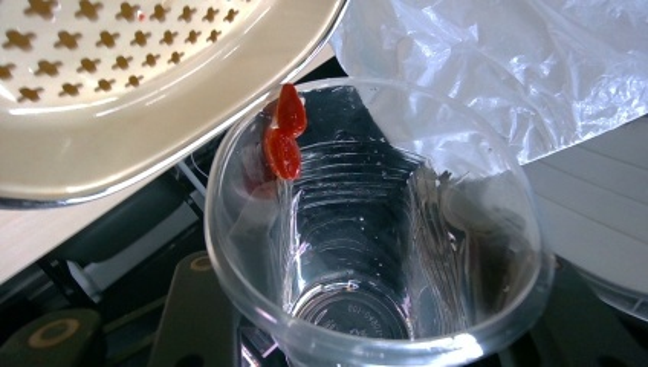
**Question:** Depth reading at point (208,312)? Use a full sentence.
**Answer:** Point (208,312) appears at a camera distance of 5.9cm.

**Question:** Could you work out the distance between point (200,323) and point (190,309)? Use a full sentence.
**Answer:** The direct distance between point (200,323) and point (190,309) works out to 0.5cm.

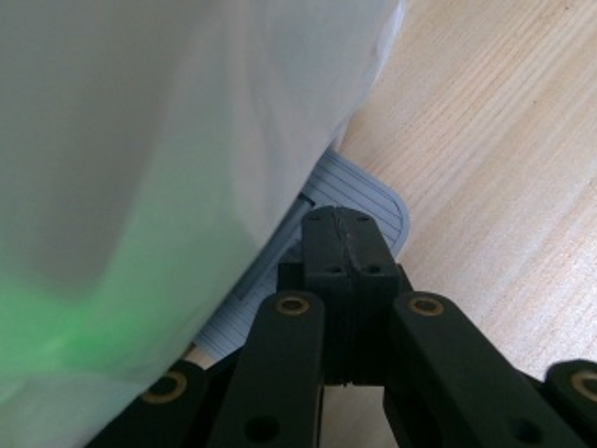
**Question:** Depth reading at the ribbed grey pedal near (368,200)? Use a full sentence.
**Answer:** The ribbed grey pedal near (368,200) appears at a camera distance of 13.0cm.

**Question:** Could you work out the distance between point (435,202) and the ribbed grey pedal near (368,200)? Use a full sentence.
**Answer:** The direct distance between point (435,202) and the ribbed grey pedal near (368,200) works out to 2.1cm.

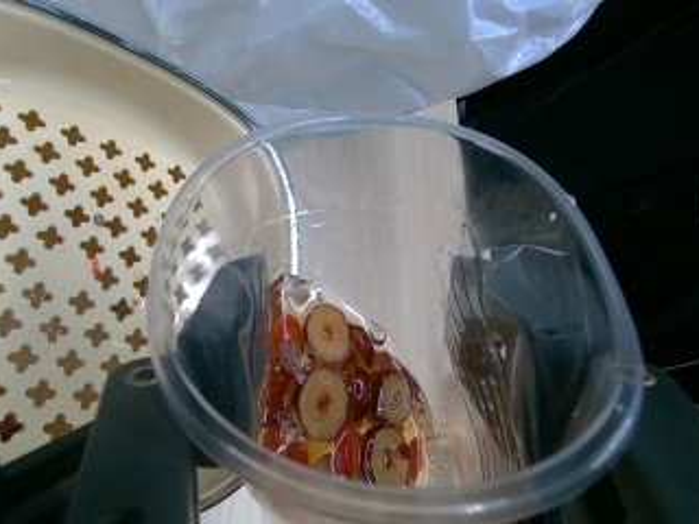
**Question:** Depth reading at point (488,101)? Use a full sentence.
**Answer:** Point (488,101) appears at a camera distance of 170.2cm.

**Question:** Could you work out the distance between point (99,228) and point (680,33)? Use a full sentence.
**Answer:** The direct distance between point (99,228) and point (680,33) works out to 158.6cm.

